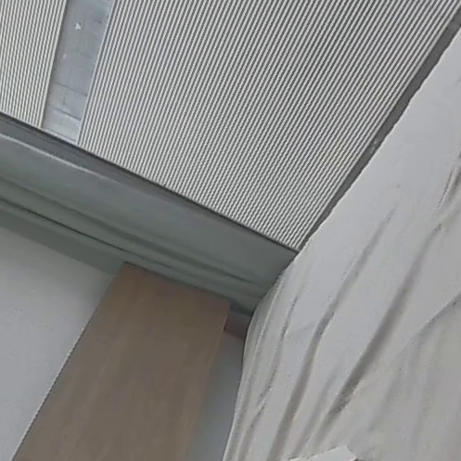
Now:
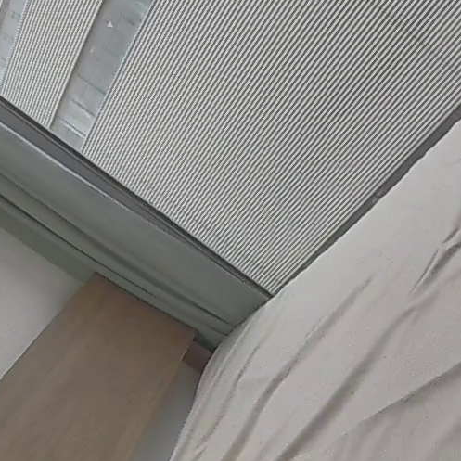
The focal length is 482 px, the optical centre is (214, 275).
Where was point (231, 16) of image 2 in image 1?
out of view
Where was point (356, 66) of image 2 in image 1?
[339, 14]
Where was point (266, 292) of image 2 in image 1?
[291, 249]
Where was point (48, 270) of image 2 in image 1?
[79, 268]
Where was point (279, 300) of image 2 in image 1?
[306, 253]
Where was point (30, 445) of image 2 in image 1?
[97, 434]
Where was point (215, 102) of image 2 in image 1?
[210, 75]
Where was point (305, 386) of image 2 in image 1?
[353, 319]
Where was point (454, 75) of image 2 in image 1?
[433, 6]
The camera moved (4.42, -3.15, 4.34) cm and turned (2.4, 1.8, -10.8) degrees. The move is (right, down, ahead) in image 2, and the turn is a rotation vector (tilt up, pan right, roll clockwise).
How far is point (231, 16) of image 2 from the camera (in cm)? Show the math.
In image 1: out of view, so can't triangulate
Depth ≈ 111.7 cm
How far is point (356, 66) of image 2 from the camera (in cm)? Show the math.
In image 1: (339, 14)
Lens distortion: too large to triangulate
Depth ≈ 108.0 cm
